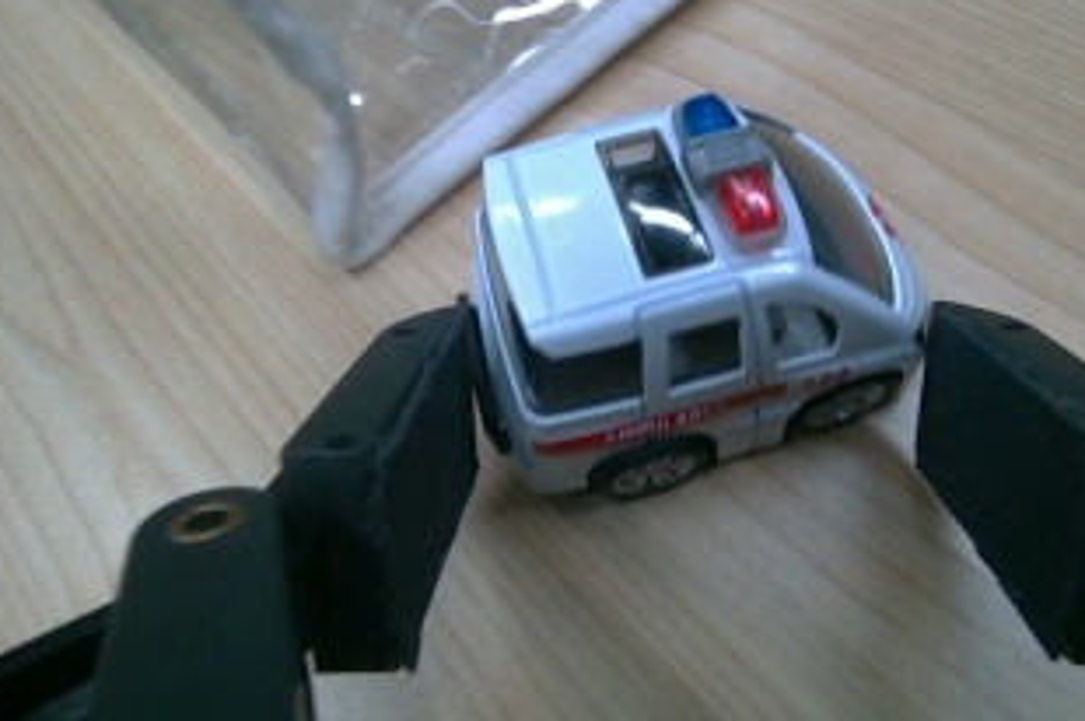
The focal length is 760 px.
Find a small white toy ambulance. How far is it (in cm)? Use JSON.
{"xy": [698, 285], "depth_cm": 7.9}
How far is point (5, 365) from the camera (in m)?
0.127
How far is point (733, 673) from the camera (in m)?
0.098
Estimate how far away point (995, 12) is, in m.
0.159
